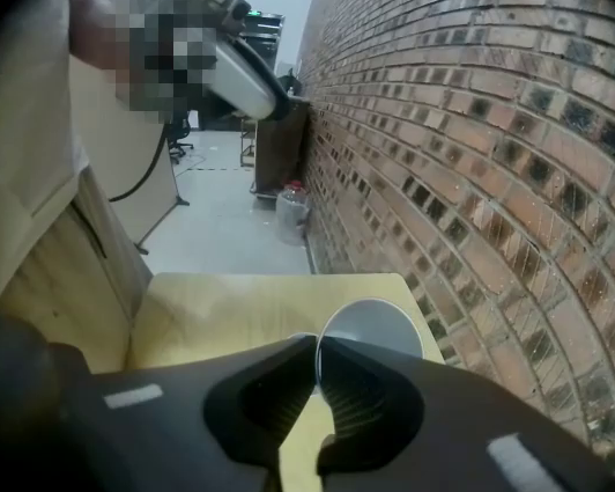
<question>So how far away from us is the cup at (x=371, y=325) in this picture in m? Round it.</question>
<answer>approx. 0.12 meters</answer>
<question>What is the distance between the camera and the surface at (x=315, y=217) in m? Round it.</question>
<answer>approx. 1.30 meters</answer>
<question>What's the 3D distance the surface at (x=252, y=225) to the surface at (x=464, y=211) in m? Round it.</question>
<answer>approx. 1.57 meters</answer>
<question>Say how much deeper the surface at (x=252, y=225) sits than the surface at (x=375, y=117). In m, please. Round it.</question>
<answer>approx. 1.06 meters</answer>
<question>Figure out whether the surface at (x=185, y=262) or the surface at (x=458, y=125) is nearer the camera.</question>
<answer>the surface at (x=458, y=125)</answer>
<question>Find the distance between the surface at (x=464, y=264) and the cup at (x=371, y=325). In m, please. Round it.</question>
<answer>approx. 0.30 meters</answer>
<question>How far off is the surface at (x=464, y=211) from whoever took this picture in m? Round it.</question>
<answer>approx. 0.27 meters</answer>
